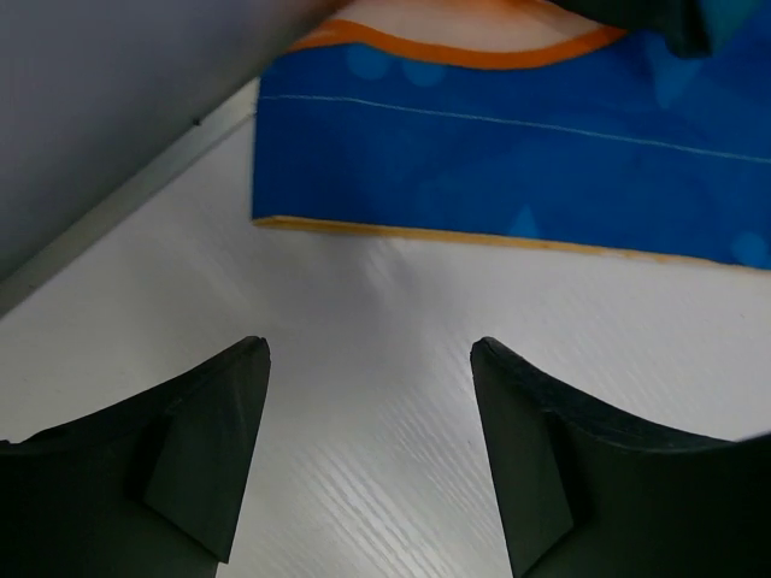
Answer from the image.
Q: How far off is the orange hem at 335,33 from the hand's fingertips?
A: 11.2 cm.
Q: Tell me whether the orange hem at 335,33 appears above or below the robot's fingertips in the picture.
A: Above.
